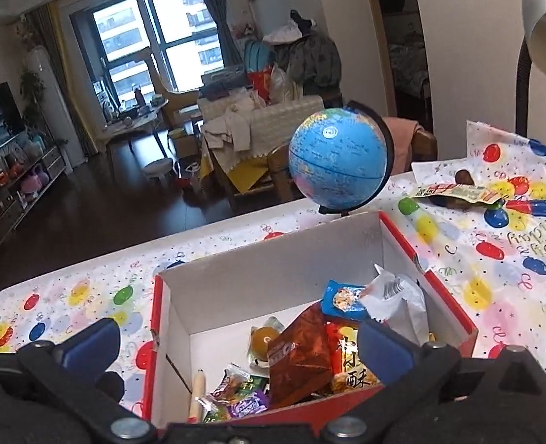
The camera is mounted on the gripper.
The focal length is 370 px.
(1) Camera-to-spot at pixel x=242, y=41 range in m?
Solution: 4.35 m.
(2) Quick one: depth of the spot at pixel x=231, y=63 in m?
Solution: 4.58 m.
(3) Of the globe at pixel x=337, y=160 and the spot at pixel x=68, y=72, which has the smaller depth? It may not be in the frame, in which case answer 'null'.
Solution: The globe at pixel x=337, y=160.
